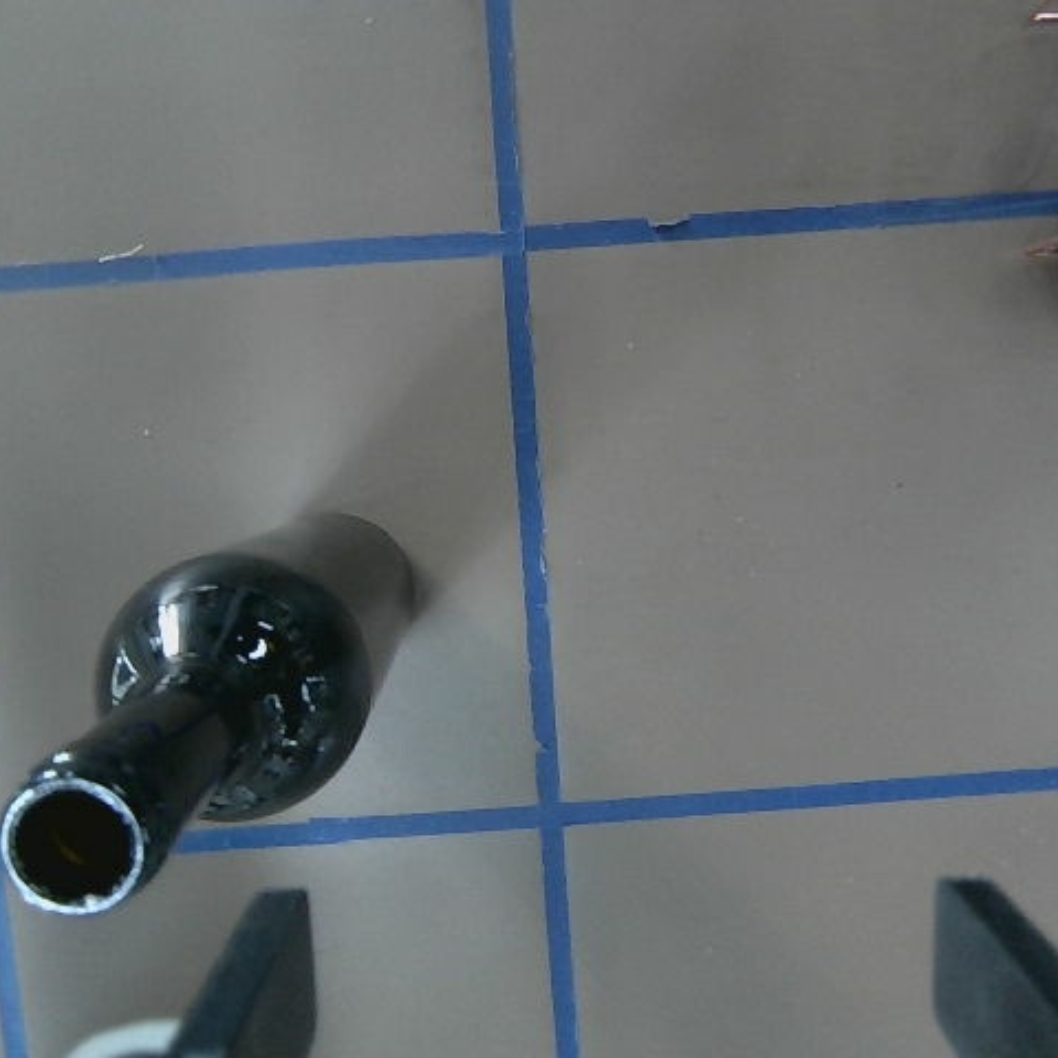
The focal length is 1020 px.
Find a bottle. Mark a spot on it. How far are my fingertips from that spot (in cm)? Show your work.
Where the fingertips would meet: at (617, 905), depth: about 16.0 cm
Bottle: at (241, 708), depth: about 23.7 cm
Ahead = object depth - fingertip depth = 23.7 - 16.0 = 7.7 cm
Right of the fingertips: about -8.2 cm
Down from the fingertips: about -1.7 cm
Distance = sqrt(ahead^2 + right^2 + down^2) = sqrt(7.7^2 + (-8.2)^2 + (-1.7)^2) = 11.4 cm
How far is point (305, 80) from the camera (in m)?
0.40
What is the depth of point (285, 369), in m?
0.41
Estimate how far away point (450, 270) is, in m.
0.41
